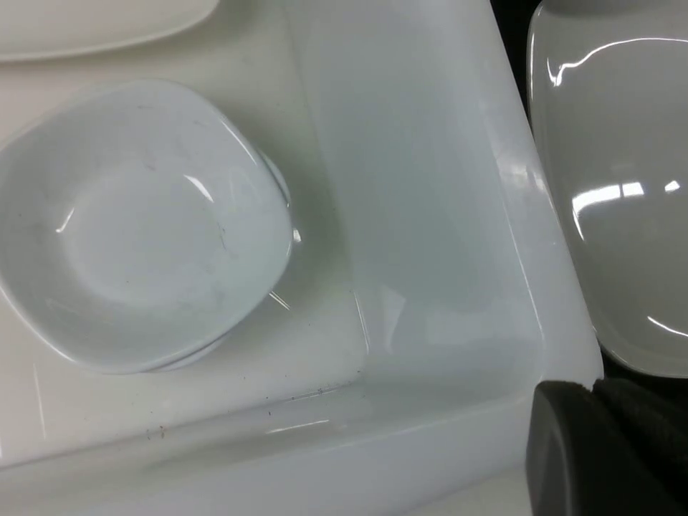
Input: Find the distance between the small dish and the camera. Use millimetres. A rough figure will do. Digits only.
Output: 301
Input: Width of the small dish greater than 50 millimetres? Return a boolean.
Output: true
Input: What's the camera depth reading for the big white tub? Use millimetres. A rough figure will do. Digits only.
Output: 257
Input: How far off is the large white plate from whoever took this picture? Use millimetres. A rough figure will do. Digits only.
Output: 399
